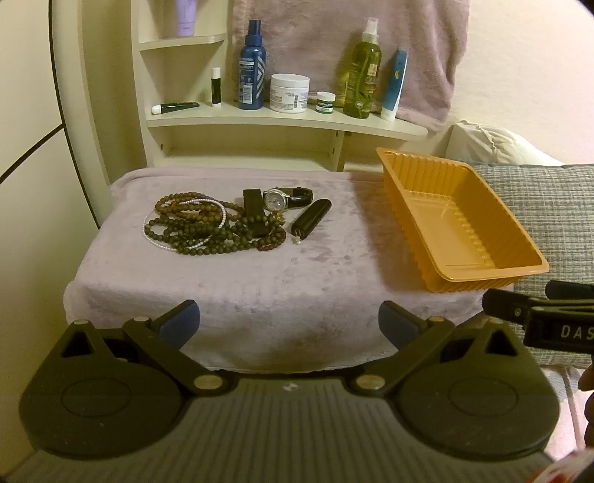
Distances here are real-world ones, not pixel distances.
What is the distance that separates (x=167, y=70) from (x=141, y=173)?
7.52 inches

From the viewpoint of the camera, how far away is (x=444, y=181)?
1.441ft

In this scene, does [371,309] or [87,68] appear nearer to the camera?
[371,309]

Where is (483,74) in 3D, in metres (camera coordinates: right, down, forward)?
(0.419, -0.354, 0.420)

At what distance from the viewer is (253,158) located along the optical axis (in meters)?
0.48

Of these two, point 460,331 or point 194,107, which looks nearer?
point 460,331

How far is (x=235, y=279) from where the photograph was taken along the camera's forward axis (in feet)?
0.93

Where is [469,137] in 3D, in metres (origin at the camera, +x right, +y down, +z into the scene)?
(0.372, -0.207, 0.469)

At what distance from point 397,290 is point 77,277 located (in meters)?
0.37

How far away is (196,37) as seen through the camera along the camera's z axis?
289 mm

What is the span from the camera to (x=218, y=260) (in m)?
0.30

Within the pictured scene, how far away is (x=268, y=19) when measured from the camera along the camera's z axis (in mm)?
337

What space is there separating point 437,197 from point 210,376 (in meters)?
0.49

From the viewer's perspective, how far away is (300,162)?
48.9cm

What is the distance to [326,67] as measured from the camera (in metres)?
0.40

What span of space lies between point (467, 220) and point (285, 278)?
0.34 m

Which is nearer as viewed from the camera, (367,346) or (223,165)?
(367,346)

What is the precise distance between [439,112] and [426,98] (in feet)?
0.14

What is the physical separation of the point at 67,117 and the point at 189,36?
0.990ft

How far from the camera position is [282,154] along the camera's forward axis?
502 millimetres

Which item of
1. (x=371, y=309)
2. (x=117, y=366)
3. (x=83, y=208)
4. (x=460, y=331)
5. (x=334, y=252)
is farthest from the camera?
(x=83, y=208)

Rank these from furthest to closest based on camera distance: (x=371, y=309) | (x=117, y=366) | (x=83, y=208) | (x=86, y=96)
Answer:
(x=83, y=208), (x=86, y=96), (x=371, y=309), (x=117, y=366)

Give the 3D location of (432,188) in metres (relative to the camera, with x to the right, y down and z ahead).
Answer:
(0.250, -0.084, 0.445)
